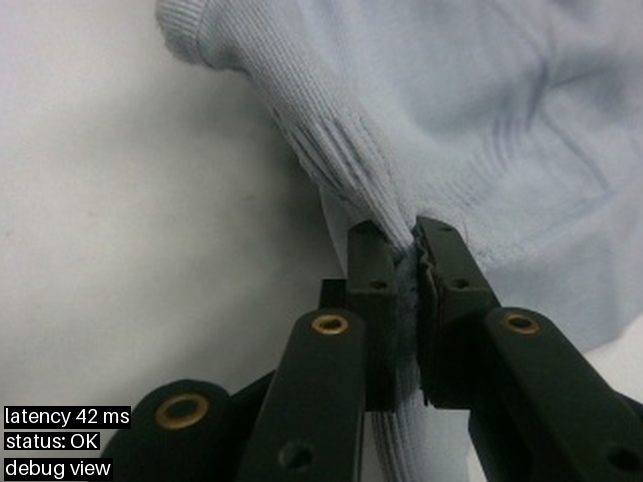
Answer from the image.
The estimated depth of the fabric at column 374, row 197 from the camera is 0.106 m.
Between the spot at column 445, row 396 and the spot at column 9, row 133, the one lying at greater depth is the spot at column 9, row 133.
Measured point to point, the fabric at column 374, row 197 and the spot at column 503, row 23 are 0.123 m apart.
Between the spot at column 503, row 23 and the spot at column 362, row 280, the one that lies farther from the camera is the spot at column 503, row 23.
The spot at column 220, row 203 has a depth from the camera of 0.158 m.
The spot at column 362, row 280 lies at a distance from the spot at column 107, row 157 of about 0.116 m.
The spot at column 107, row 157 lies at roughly 0.157 m from the camera.
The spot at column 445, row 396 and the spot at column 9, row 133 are 0.160 m apart.
